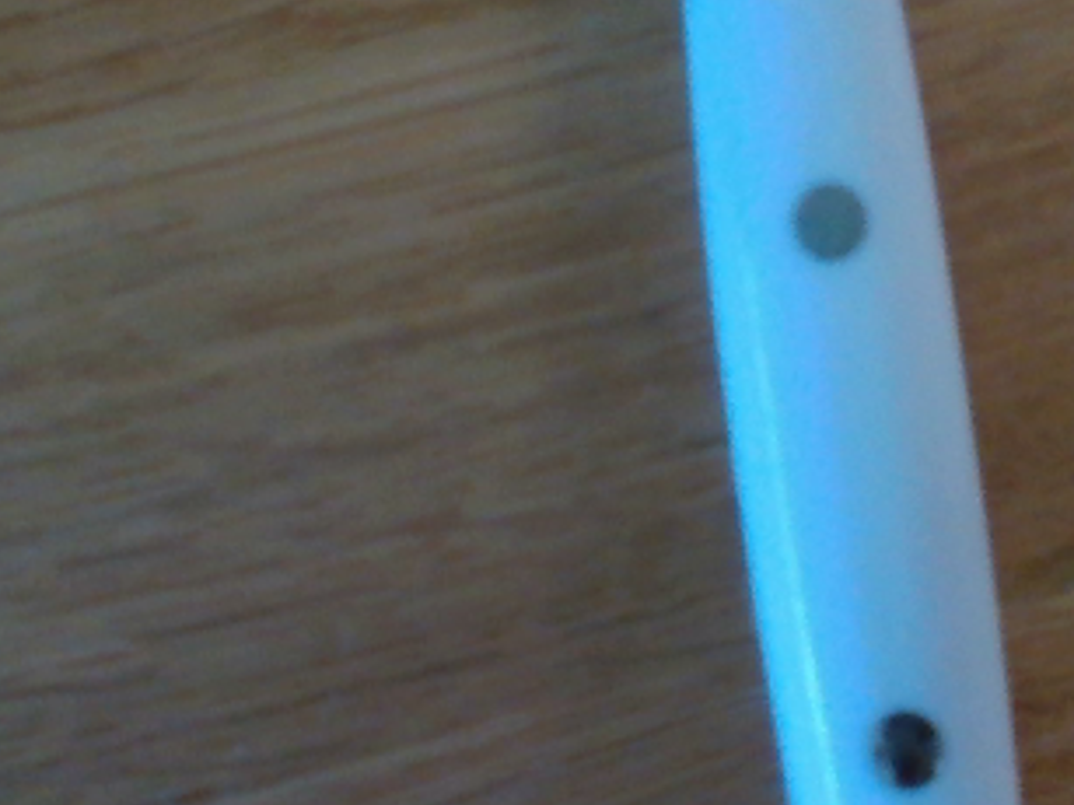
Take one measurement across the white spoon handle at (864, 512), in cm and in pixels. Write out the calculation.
Physical span: about 1.5 cm
Endpoints: (744, 530), (979, 496)
Apparent span = sqrt((979 - 744)^2 + (530 - 496)^2) = 237 px
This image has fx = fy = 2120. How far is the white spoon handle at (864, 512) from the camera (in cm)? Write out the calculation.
Depth = focal length * physical span / apparent span = 2120 * 1.5 / 237 = 13.4 cm
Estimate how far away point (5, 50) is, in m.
0.158
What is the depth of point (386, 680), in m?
0.150
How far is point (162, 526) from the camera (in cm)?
15.3
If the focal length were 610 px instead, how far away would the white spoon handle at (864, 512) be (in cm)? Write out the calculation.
Depth = focal length * physical span / apparent span = 610 * 1.5 / 237 = 3.9 cm
